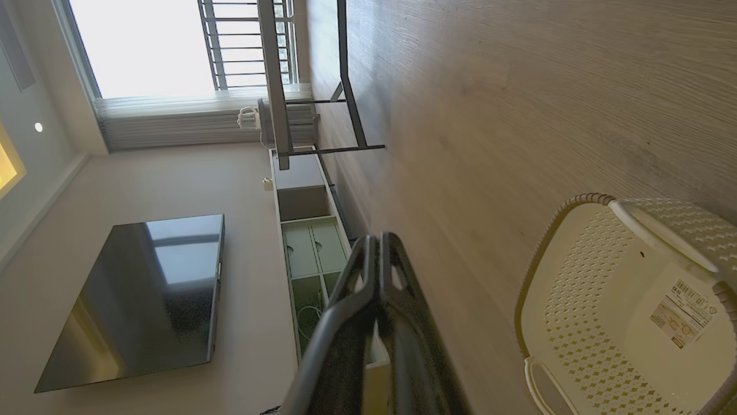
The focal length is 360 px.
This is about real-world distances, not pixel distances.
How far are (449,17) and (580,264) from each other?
2.813 feet

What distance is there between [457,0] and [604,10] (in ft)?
1.778

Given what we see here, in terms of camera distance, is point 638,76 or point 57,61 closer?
point 638,76

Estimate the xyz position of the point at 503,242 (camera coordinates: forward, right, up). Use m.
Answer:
(0.860, 0.321, -0.082)

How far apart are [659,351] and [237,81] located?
380.1 centimetres

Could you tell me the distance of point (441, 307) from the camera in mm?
1263

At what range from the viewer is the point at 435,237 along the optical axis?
1275 millimetres

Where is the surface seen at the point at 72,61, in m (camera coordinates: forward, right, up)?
(2.873, -2.451, 1.210)

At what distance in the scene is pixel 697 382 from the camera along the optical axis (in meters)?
0.415

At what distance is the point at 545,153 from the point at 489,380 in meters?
0.633

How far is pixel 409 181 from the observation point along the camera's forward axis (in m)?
1.502

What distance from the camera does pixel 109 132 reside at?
11.015 ft

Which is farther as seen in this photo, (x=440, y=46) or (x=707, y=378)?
(x=440, y=46)

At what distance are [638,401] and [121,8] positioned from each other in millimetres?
4043

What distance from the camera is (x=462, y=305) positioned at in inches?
43.31

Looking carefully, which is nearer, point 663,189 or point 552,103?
point 663,189

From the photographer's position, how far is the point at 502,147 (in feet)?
2.687

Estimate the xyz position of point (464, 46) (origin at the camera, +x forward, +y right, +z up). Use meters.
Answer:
(0.947, 0.261, 0.437)

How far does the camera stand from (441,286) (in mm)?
1253

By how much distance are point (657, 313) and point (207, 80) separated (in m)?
3.844

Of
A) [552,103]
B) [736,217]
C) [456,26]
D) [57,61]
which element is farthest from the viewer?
[57,61]

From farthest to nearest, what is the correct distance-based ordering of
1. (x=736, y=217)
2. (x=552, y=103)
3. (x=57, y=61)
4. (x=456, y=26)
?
(x=57, y=61)
(x=456, y=26)
(x=552, y=103)
(x=736, y=217)

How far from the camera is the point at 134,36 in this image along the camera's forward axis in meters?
3.118
